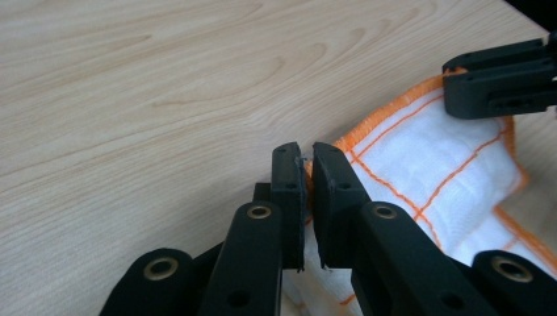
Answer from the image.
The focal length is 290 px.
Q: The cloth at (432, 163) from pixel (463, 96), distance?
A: 3.9 cm
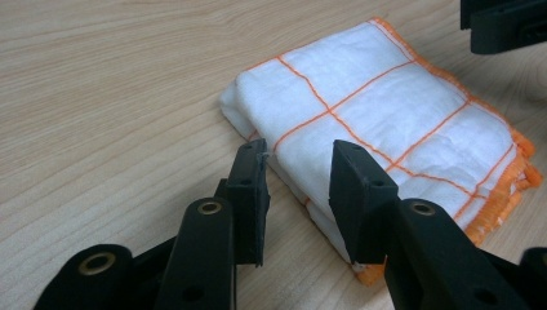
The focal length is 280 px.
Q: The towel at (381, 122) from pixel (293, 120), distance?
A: 5.0 cm
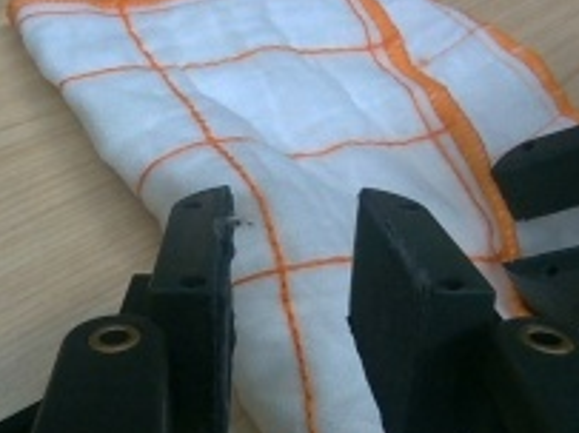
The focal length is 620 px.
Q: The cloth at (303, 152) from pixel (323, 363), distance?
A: 7.5 cm
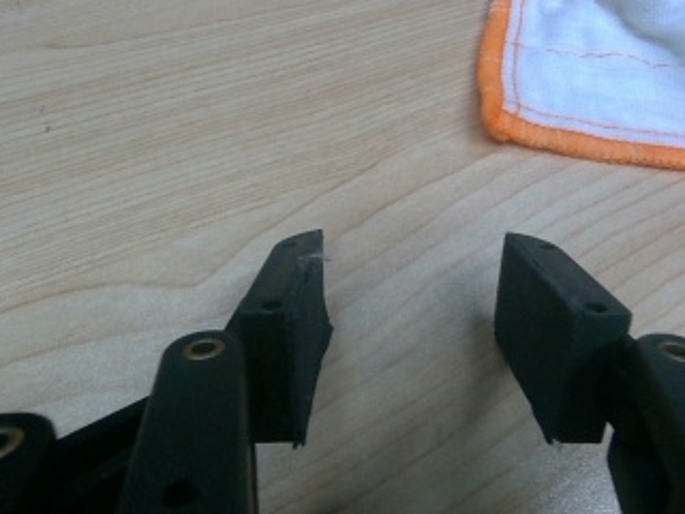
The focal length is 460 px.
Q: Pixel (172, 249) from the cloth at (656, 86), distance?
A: 15.3 cm
